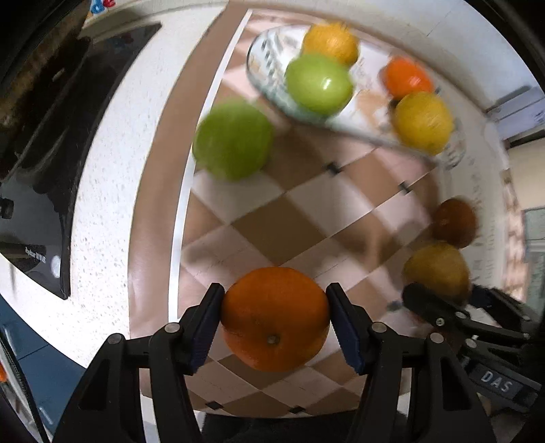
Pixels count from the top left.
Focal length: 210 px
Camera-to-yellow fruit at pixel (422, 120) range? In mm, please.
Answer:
125
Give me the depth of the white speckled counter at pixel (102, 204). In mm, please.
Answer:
153
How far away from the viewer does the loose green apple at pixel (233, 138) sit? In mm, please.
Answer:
122
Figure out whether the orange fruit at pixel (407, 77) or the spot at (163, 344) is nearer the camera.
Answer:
spot at (163, 344)
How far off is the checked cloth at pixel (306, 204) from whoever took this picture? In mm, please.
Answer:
173
